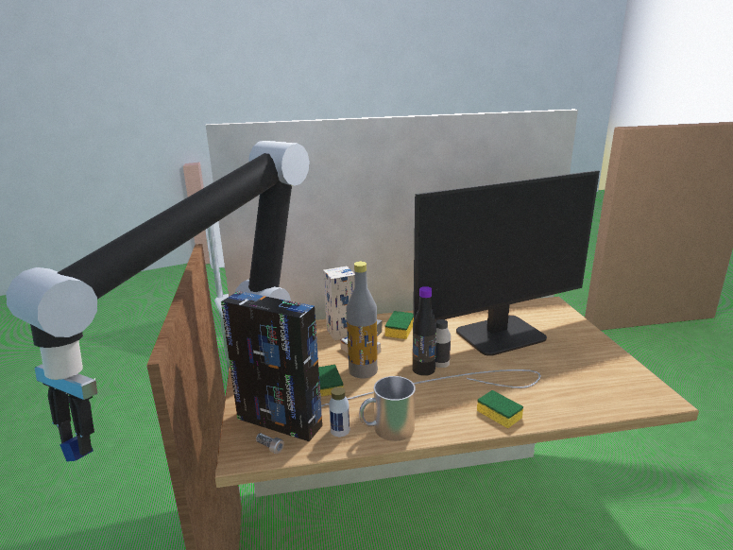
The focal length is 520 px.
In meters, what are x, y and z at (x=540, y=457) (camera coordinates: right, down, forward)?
(0.697, 0.731, 2.090)

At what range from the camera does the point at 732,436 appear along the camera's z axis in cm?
218.5

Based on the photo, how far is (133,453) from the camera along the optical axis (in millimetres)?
2164

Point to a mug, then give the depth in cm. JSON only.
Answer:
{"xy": [392, 412], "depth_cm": 109.0}

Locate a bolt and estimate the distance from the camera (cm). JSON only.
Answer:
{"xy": [270, 442], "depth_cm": 108.8}

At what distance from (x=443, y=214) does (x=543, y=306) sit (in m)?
0.611

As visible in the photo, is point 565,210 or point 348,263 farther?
point 348,263

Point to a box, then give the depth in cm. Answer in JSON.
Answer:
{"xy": [274, 363], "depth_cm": 108.0}

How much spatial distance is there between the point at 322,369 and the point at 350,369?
0.240 feet

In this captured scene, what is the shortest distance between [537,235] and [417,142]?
439 mm

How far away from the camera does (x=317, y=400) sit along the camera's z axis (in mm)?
1129

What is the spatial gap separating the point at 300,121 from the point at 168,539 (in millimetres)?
1445

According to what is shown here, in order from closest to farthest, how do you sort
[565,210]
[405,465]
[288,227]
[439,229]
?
1. [439,229]
2. [565,210]
3. [288,227]
4. [405,465]

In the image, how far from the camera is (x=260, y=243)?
1279mm

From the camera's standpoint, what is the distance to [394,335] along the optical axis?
5.004 feet

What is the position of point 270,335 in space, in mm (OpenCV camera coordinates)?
(-194, 123, 1057)

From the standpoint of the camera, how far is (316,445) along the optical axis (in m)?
1.110

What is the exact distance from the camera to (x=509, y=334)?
151.7cm

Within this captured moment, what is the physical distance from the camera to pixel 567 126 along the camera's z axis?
159.8cm

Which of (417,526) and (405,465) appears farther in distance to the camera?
(405,465)
